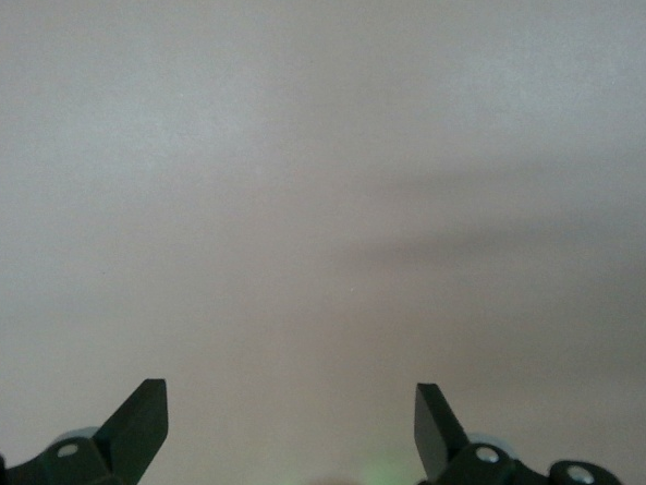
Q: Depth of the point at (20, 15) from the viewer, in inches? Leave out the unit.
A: 20.1
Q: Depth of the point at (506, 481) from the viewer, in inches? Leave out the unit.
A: 3.8
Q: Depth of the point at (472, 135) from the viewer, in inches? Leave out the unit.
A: 21.9
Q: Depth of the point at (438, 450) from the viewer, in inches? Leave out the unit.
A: 4.8
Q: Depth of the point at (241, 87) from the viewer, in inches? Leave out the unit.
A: 21.1
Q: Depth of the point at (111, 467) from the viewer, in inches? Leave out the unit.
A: 4.4
